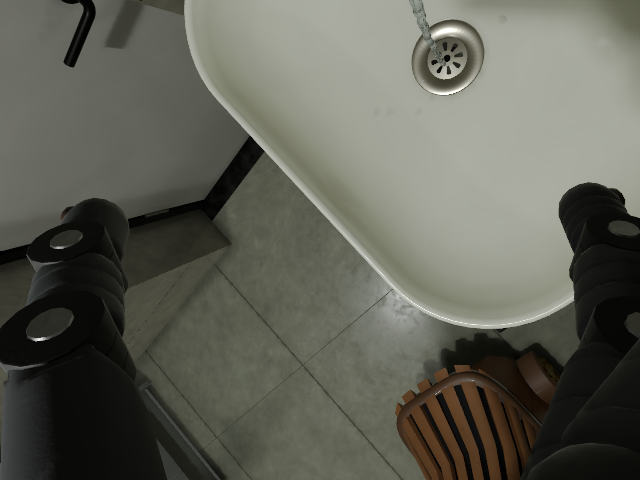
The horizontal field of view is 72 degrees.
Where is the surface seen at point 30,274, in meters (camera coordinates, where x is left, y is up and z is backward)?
(0.705, -0.084, -1.065)

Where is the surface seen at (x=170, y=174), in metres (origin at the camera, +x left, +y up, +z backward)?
(0.444, 0.194, -1.298)

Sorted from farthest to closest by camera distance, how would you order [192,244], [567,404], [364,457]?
[364,457] → [192,244] → [567,404]

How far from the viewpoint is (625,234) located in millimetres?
103

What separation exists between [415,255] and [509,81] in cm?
19.8

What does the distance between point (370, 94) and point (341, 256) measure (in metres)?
0.991

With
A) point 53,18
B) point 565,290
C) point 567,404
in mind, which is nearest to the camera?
point 567,404

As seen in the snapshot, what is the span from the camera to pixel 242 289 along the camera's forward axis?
5.498 ft

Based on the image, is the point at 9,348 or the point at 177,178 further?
the point at 177,178

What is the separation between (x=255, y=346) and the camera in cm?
172.0

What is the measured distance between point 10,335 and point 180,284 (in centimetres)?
155.0

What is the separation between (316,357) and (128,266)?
73.2 centimetres

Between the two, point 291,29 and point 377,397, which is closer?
point 291,29

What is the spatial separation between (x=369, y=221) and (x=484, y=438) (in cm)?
81.2

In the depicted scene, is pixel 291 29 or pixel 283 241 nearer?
pixel 291 29

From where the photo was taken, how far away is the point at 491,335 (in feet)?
4.307

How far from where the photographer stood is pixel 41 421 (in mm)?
70

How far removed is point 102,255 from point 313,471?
6.177 feet

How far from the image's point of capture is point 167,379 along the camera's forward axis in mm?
1994

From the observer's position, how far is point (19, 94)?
0.719m

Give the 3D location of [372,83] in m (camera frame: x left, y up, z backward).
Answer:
(-0.059, 0.176, -0.492)

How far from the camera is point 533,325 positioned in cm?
125.4

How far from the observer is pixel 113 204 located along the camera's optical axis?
0.137 meters
